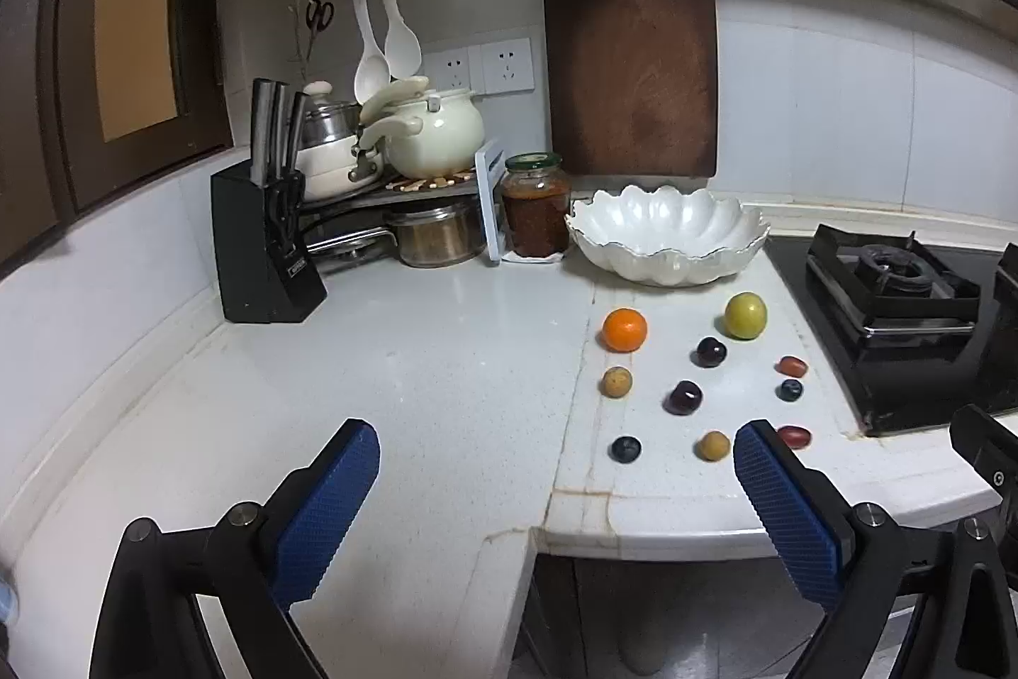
Operator: Which of the two, the jar at (534, 186) or the cutting board at (629, 29), is physically smaller?
Robot: jar
Operator: Which way along the image's horizontal axis does the cutting board at (629, 29) need to go to meet the knife block at (267, 275)? Reply with left or right.
Robot: left
Operator: to bring the white scalloped ceramic bowl at (661, 237) to the green-yellow fruit at (747, 307), closer to camera or farther from camera?
Robot: closer
Operator: For a robot that picked up the knife block at (267, 275), which way would it carry it to reach the white scalloped ceramic bowl at (661, 237), left or right in the frame?
Robot: right
Operator: Which direction, right or left, would a robot push the green-yellow fruit at (747, 307) to get it to the knife block at (267, 275)?
Robot: left
